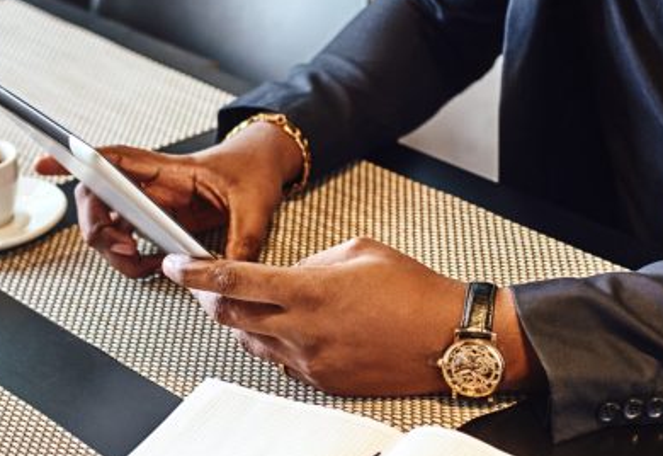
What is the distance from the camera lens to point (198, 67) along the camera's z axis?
1.61m

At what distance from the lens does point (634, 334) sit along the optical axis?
1013 mm

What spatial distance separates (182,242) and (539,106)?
577 millimetres

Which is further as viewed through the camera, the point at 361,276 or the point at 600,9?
the point at 600,9

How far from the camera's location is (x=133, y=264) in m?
1.17

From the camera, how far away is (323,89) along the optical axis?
140 cm

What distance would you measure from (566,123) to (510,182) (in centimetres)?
12

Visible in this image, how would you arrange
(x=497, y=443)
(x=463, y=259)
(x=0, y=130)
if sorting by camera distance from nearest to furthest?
1. (x=497, y=443)
2. (x=463, y=259)
3. (x=0, y=130)

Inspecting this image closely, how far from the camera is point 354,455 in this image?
93cm

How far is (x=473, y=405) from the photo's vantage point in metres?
1.01

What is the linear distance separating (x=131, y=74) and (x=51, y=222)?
366 mm

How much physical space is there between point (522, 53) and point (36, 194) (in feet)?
1.68

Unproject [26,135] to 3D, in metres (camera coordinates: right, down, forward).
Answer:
(-0.30, -0.09, 1.44)

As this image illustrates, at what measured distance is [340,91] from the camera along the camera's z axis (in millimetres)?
1400

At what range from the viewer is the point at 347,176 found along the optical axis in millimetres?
1362

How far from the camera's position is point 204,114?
149 centimetres

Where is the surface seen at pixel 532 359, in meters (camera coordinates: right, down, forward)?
(0.14, 0.09, 1.01)

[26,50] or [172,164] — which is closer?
[172,164]

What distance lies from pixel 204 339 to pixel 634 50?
57cm

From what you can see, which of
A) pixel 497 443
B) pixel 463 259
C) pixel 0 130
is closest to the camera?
pixel 497 443

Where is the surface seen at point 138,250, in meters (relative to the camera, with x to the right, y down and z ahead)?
(-0.16, 0.02, 1.19)

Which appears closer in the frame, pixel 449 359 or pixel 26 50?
pixel 449 359

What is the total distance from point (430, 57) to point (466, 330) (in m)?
0.57
